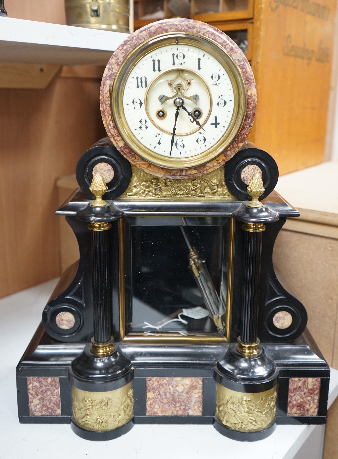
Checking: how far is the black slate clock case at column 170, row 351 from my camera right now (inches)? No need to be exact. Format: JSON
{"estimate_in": 32}
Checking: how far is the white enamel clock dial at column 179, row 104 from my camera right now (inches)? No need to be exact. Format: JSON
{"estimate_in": 30}
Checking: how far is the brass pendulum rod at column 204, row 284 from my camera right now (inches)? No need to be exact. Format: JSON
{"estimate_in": 33}
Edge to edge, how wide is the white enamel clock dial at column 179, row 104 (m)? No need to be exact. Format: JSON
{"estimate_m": 0.14}
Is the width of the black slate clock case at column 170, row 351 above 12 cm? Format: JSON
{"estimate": true}
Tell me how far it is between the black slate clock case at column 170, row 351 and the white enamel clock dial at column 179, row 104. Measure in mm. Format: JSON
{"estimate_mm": 275}
